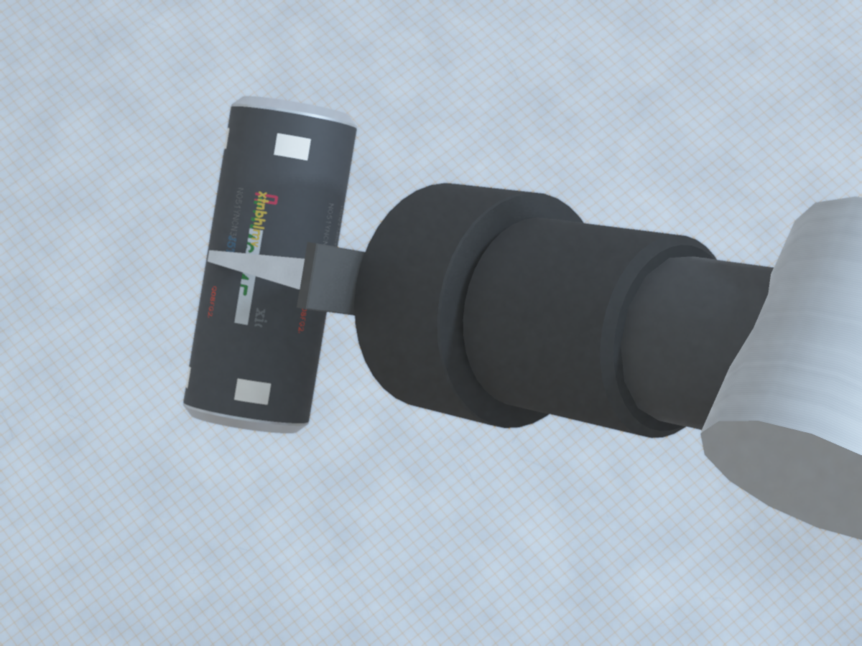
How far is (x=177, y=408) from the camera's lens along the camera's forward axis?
168.4cm

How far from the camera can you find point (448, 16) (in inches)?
72.89

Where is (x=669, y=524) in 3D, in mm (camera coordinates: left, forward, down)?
(-227, 1627, 191)

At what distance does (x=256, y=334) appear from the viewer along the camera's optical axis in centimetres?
68.9

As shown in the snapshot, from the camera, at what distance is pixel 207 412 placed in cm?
69.4

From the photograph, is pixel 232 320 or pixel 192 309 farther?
pixel 192 309

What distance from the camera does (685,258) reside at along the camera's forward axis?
0.553 metres

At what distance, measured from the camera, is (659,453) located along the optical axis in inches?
65.13

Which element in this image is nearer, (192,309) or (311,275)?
(311,275)

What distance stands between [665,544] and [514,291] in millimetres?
1092

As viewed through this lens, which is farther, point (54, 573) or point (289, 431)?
point (54, 573)

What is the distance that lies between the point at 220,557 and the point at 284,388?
0.960 m

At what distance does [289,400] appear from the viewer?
2.288 feet

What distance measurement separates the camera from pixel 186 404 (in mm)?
705

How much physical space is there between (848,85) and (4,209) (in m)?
0.891

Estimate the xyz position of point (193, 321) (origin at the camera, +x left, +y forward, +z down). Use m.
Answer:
(0.238, 1.719, -0.001)
